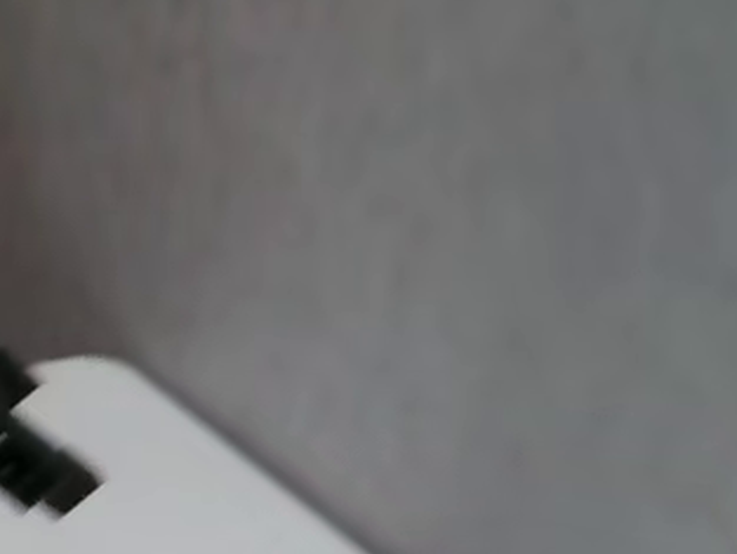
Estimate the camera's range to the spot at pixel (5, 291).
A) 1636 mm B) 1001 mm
B
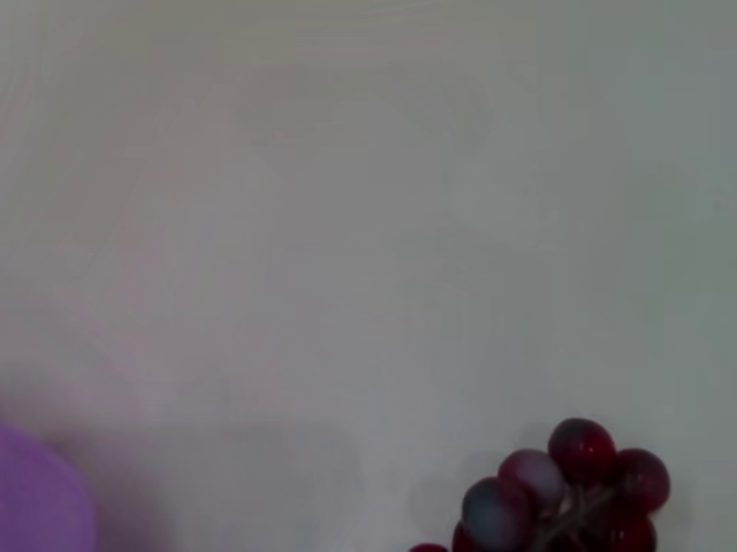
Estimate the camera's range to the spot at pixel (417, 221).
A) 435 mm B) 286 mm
B
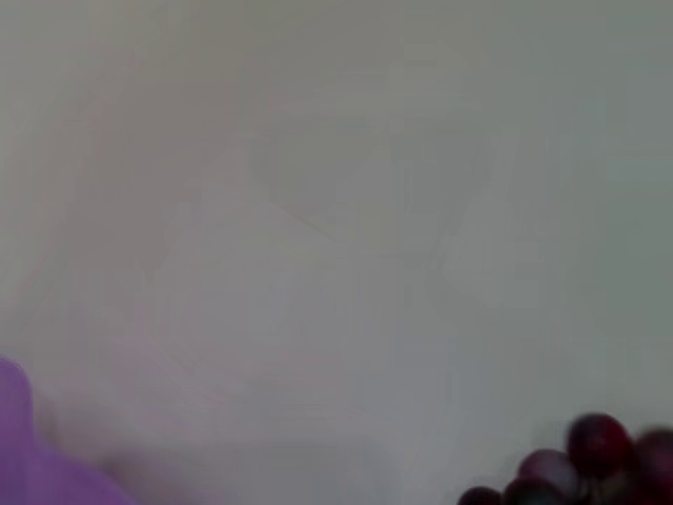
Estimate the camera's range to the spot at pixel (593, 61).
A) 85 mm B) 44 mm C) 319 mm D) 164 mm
C
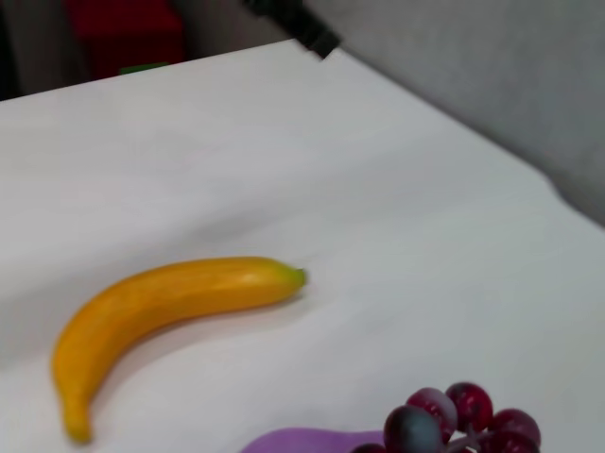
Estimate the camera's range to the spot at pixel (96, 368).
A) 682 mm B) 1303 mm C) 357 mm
C
